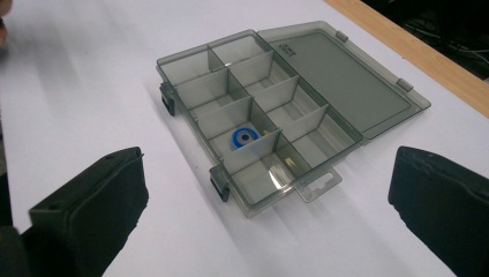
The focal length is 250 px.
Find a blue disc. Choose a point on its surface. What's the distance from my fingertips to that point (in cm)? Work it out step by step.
Where the fingertips would meet: pixel (263, 153), depth ≈ 11.2 cm
Blue disc: pixel (245, 135), depth ≈ 26.7 cm
Ahead = object depth − fingertip depth = 26.7 − 11.2 = 15.5 cm
Right of the fingertips ≈ -0.8 cm
Down from the fingertips ≈ -0.9 cm
Straight-line distance = √(ahead² + right² + down²) = √(15.5² + (-0.8)² + (-0.9)²) = 15.5 cm
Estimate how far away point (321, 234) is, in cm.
22.6
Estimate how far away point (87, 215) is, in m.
0.060
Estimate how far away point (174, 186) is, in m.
0.243
